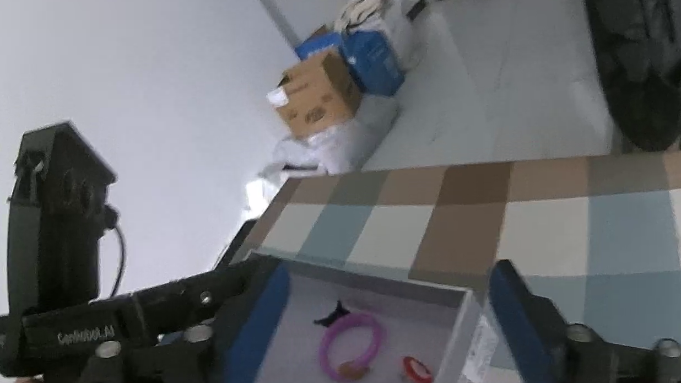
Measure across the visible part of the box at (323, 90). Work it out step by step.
Actual size ~ 29.5 cm
Edge pixels: (280, 115), (350, 76)
Size in pixels = sqrt((350 - 280)**2 + (115 - 76)**2) = 80 px
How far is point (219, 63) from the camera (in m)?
1.06
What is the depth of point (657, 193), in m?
0.18
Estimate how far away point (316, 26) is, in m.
1.48
